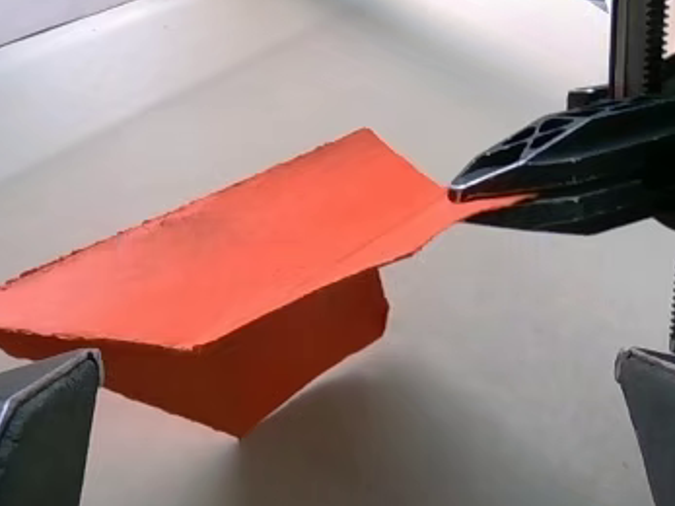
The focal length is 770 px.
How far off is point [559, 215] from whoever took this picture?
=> 20.1 centimetres, roughly.
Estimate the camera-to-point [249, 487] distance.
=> 20.2 centimetres.
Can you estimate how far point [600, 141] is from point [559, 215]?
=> It's about 2.3 centimetres.
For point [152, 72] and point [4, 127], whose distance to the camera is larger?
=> My answer is point [152, 72].
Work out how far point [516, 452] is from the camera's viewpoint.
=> Point [516, 452] sits about 25.3 centimetres away.
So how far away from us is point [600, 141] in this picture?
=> Maybe 20.6 centimetres.
